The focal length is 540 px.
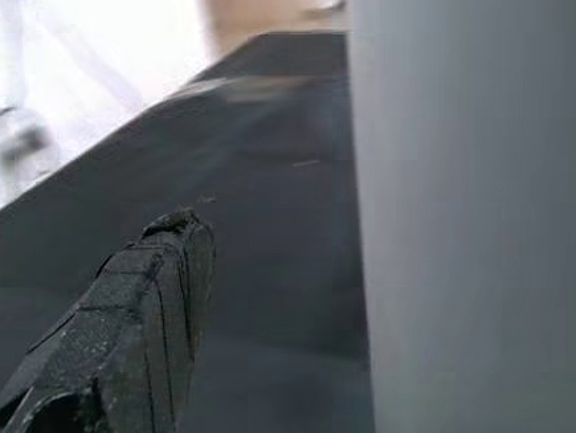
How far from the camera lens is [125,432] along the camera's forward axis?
0.068 metres

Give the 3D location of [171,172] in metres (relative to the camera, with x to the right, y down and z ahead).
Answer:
(-0.087, -0.034, 0.414)

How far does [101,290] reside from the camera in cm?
8.1

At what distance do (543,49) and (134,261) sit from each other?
0.222 feet

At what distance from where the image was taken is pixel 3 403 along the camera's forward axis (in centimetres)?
6.6

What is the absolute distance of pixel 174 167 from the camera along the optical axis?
1.376 ft

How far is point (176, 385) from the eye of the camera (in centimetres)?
7.9

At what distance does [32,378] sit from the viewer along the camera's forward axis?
67 millimetres

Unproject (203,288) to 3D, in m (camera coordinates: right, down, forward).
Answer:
(-0.015, 0.012, 0.098)

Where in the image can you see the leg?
(544,183)

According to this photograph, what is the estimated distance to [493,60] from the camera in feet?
0.151

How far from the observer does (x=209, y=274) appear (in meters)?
0.104

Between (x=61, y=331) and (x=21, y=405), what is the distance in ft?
0.040
